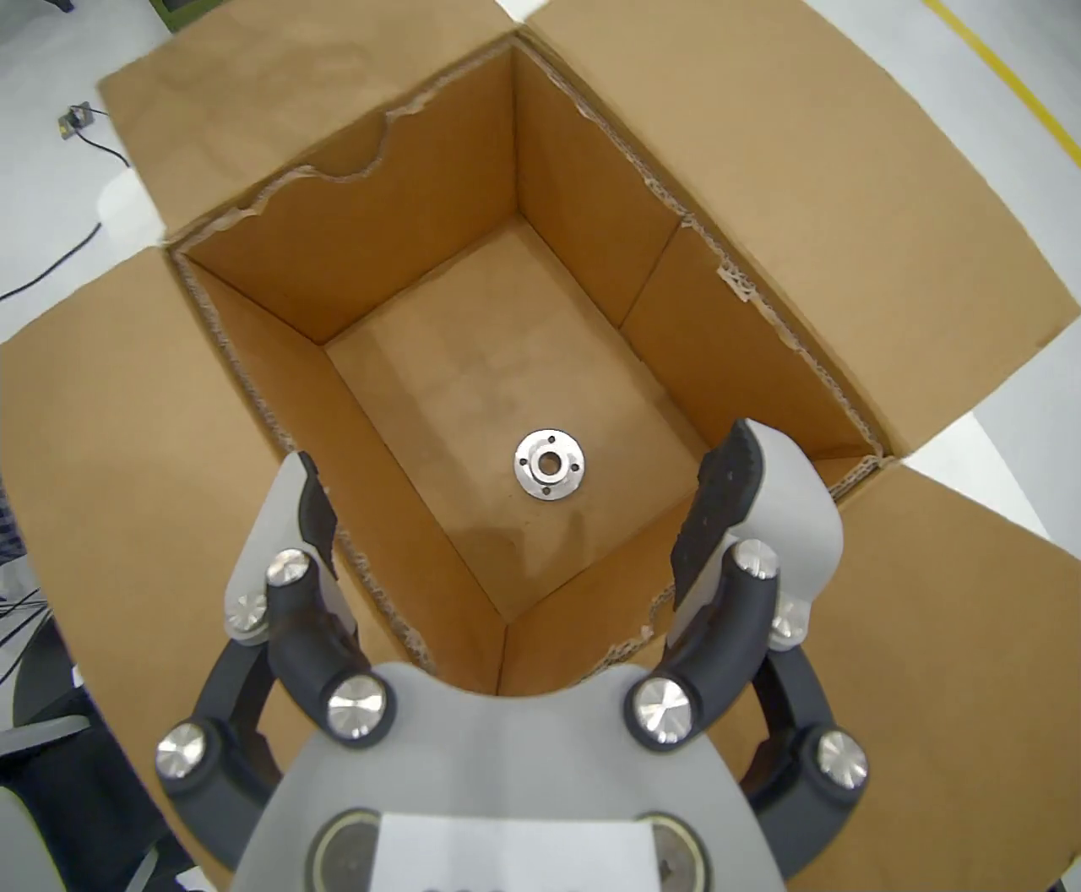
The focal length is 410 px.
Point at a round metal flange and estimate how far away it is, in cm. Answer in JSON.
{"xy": [550, 463], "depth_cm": 33.0}
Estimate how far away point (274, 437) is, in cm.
18.8
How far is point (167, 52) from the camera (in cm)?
20.3
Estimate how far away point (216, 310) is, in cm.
20.4
